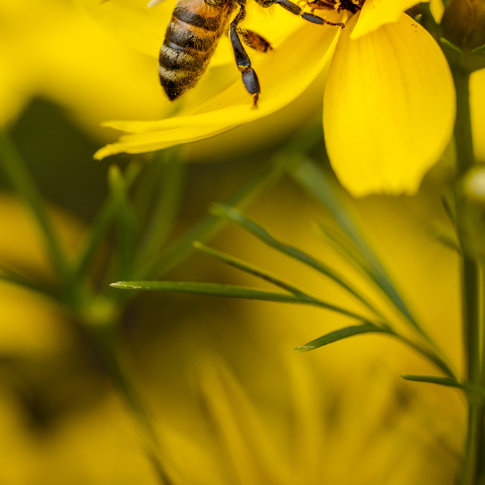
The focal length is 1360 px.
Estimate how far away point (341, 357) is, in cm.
12.4
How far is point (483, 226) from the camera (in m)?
0.075
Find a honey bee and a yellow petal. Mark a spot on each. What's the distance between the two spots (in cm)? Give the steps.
Honey bee: pixel (224, 1), depth ≈ 9.7 cm
Yellow petal: pixel (235, 99), depth ≈ 8.2 cm
Offset in the image plane ≈ 0.7 cm
Depth offset = 9.7 - 8.2 = 1.5 cm
Total distance = sqrt(offset in the image plane^2 + depth offset^2) = sqrt(0.7^2 + 1.5^2) = 1.7 cm
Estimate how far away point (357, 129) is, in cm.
7.3
